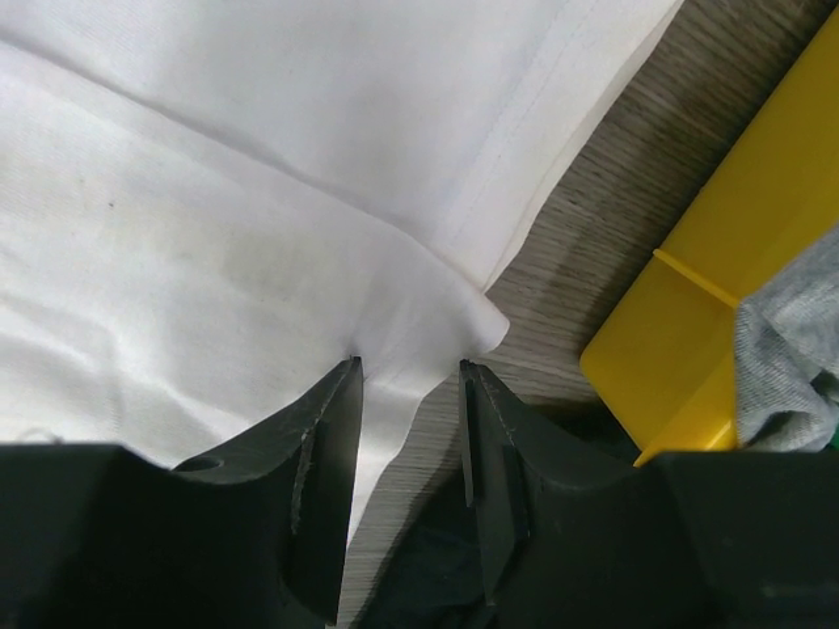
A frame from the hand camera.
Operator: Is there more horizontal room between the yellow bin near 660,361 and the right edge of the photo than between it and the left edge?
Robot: no
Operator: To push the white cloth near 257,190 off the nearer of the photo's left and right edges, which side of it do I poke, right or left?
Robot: right
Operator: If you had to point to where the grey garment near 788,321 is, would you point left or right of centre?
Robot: right
